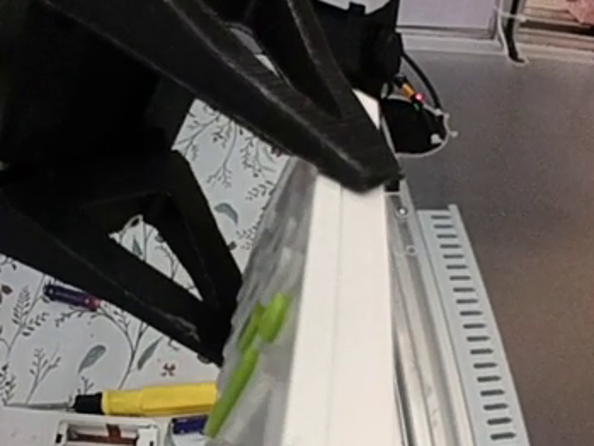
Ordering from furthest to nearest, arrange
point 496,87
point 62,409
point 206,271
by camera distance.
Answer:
point 496,87, point 62,409, point 206,271

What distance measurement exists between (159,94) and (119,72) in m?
0.019

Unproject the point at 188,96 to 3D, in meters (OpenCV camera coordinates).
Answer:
(-0.033, -0.039, 0.174)

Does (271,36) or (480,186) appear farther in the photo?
(480,186)

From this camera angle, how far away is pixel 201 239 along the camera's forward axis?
6.54 inches

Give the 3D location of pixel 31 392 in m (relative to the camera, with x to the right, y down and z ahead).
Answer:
(-0.177, 0.115, 0.351)

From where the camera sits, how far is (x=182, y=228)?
168mm

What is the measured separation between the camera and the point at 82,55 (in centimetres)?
13.3

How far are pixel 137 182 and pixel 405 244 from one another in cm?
32.4

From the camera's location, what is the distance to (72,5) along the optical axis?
10.5cm

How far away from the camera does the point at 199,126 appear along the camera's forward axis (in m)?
0.558

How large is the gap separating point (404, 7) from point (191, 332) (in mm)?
658

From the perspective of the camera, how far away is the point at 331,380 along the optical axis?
69 mm

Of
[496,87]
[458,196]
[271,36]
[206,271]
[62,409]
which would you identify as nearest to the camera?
[271,36]

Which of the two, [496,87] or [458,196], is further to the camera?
[496,87]

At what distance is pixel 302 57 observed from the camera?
12.4cm

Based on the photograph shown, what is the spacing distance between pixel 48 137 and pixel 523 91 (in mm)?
614

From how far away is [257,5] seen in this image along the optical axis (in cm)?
13.5

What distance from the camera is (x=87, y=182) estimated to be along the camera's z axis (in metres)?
0.160

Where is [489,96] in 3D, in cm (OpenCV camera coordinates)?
(21.9, -14.2, 62.6)

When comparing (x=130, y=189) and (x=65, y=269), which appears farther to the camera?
(x=130, y=189)

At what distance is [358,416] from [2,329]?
1.281 feet
